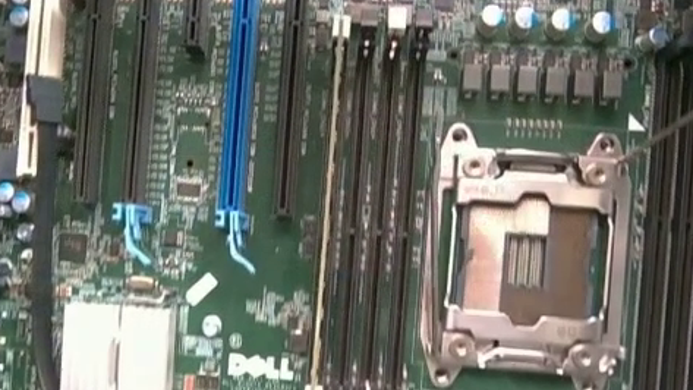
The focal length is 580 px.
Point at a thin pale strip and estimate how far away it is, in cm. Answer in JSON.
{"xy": [328, 200], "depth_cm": 22.8}
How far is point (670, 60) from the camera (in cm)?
21.5
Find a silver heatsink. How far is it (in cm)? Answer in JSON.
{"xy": [117, 354], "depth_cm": 23.2}
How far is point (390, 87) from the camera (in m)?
0.229
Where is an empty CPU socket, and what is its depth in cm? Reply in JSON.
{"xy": [526, 260], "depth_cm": 22.3}
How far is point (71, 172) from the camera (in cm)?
24.3
